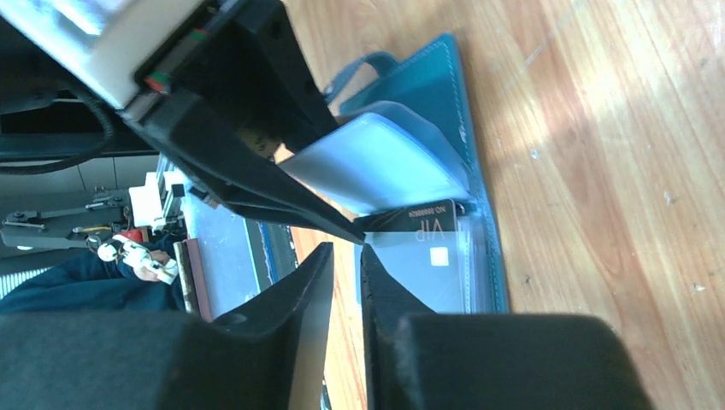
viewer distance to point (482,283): 16 cm
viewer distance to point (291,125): 19 cm
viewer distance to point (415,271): 19 cm
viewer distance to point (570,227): 14 cm
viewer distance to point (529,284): 15 cm
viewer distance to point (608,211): 13 cm
